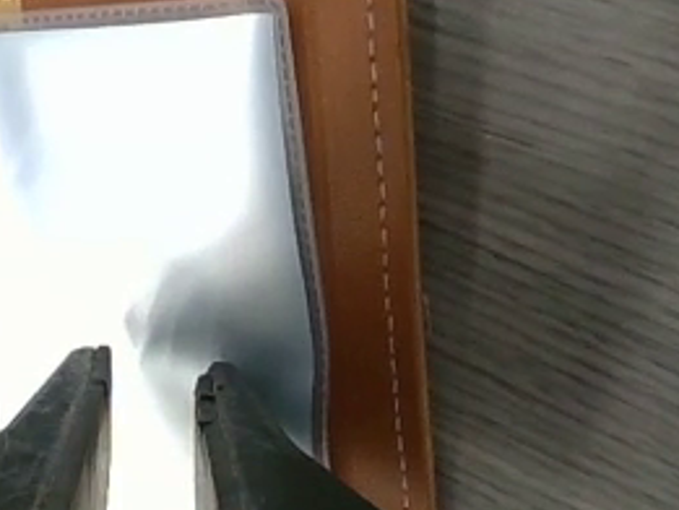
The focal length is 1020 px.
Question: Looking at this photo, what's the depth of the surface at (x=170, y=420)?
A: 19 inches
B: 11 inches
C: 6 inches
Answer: C: 6 inches

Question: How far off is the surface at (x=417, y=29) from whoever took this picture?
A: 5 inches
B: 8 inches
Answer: A: 5 inches

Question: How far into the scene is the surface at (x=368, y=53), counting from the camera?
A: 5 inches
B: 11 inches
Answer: A: 5 inches

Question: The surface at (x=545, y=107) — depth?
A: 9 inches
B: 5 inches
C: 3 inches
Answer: B: 5 inches

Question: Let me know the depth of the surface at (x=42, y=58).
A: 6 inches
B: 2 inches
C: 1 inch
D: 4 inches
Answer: A: 6 inches

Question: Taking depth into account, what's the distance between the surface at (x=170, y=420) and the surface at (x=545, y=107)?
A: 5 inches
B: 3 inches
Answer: B: 3 inches

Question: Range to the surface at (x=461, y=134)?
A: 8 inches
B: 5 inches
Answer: B: 5 inches

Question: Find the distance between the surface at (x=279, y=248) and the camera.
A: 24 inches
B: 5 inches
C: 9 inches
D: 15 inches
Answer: B: 5 inches

